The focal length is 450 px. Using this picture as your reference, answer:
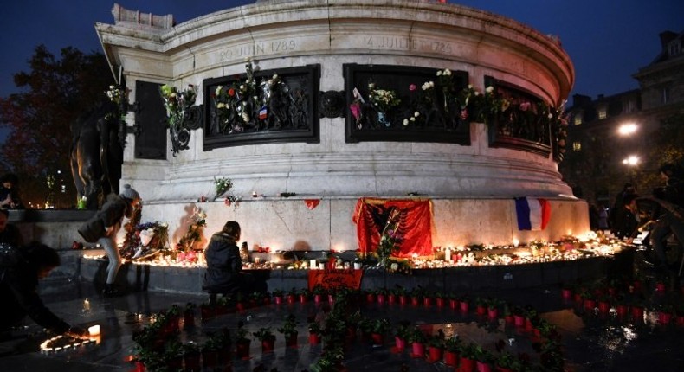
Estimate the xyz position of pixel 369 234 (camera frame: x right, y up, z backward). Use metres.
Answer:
(0.59, -1.07, -9.86)

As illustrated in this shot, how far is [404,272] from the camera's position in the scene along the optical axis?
8414 mm

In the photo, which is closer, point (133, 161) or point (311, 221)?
point (311, 221)

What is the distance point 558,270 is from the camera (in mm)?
9336

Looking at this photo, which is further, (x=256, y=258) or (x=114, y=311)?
(x=256, y=258)

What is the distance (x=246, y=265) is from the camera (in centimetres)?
934

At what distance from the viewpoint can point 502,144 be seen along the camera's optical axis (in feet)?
41.0

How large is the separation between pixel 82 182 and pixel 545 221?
13.4 metres

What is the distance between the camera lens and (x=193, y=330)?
6.34 m

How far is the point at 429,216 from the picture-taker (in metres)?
10.2

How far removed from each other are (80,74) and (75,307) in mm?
26557

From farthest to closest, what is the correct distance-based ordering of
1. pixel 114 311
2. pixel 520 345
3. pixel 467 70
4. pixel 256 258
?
pixel 467 70
pixel 256 258
pixel 114 311
pixel 520 345

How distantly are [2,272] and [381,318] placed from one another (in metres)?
4.74

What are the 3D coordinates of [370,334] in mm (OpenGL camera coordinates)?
(354, -1867, -5691)

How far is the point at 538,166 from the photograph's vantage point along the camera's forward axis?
13.7 m

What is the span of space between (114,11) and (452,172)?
10.9 meters

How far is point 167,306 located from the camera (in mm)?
7879

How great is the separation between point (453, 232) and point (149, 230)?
7.24 m

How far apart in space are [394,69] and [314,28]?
7.49 ft

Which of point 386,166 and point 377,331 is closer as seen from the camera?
point 377,331

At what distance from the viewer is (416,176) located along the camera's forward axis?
35.7 feet

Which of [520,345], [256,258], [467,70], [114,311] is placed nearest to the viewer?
[520,345]

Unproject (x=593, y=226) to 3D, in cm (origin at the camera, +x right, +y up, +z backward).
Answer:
(1027, -164, -1848)
